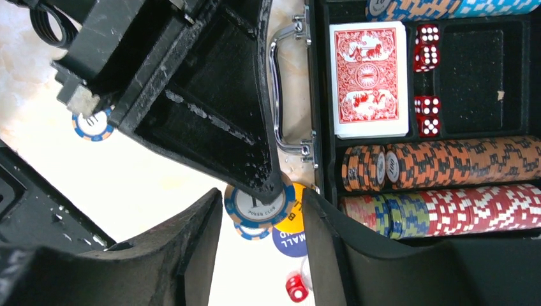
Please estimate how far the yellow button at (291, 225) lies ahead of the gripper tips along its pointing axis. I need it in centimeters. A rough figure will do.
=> approximately 4 cm
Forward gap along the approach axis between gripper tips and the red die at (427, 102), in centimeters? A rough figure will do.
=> approximately 11 cm
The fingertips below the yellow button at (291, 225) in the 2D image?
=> no
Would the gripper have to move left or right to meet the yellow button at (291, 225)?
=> right
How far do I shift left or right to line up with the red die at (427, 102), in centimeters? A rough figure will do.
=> right 14 cm
